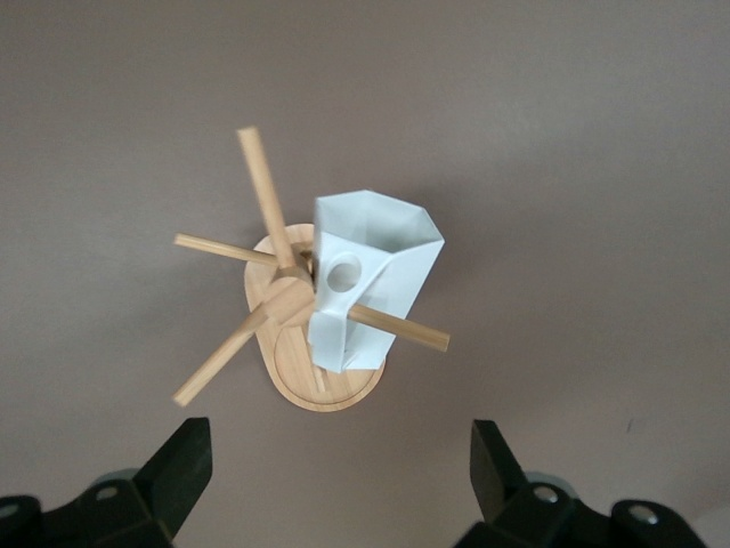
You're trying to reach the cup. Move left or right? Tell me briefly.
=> Looks like right.
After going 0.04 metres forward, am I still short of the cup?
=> Yes.
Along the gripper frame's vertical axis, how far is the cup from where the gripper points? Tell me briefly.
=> Should be 0.061 metres up.
